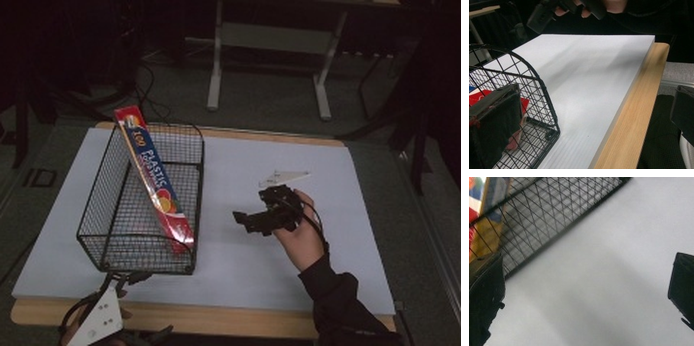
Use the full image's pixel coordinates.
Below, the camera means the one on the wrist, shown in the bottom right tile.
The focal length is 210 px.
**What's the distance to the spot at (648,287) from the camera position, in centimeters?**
Roughly 23.9 cm.

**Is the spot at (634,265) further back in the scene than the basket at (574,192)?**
No

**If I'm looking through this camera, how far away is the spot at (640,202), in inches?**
Approximately 11.7 in.

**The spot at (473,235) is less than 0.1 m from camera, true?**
No

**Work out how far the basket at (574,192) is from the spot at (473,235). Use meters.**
It comes to 0.169 m.

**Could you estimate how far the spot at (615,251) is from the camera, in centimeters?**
Around 26.1 cm.

